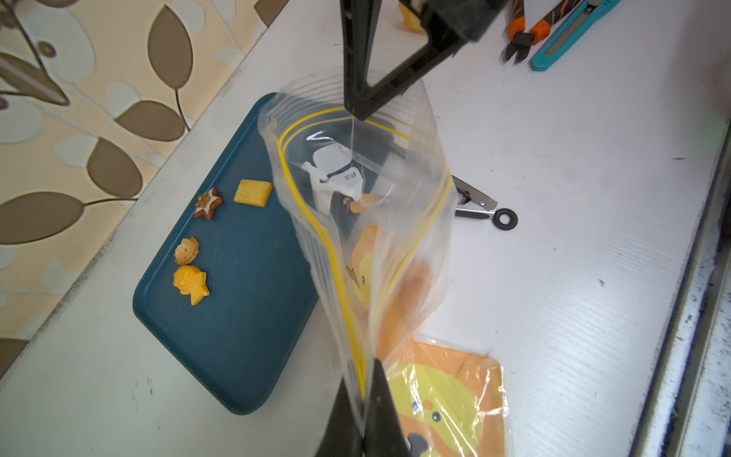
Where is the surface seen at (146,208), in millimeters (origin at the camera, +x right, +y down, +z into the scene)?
(-381, -31, 447)

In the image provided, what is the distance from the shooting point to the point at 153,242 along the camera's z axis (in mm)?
413

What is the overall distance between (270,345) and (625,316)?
0.346 meters

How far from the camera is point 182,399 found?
30.7cm

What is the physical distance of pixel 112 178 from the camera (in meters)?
0.446

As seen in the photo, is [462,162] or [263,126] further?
[263,126]

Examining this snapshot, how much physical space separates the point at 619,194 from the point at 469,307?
0.595ft

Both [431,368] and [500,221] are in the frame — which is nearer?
[431,368]

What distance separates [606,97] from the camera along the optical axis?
0.286 meters

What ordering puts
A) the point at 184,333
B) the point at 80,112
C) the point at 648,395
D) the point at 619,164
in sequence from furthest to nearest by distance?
1. the point at 80,112
2. the point at 184,333
3. the point at 619,164
4. the point at 648,395

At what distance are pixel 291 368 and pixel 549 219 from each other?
12.32 inches

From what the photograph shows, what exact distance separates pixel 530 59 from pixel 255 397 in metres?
0.509

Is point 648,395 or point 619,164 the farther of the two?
point 619,164

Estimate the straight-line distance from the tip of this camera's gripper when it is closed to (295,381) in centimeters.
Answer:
22.4

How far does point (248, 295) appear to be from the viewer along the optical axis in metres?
0.323

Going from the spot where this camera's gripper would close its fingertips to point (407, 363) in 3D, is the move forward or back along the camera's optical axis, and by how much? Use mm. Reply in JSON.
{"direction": "forward", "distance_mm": 157}

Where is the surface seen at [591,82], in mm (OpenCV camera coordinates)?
(266, -158, 297)

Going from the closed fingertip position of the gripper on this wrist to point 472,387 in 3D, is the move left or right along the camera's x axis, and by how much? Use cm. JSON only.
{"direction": "right", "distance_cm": 9.9}

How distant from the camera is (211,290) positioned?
0.342 metres

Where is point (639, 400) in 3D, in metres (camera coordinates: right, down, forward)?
(0.218, 0.128, 0.201)

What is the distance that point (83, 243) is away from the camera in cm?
44.6

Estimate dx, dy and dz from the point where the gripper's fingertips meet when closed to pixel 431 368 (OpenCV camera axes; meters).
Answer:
(0.065, 0.077, 0.151)

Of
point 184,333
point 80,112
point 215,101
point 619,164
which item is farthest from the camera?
point 215,101

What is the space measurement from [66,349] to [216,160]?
0.349 metres

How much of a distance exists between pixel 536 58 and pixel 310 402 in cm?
46.1

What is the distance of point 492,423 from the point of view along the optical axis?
8.65 inches

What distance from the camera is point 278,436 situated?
264 millimetres
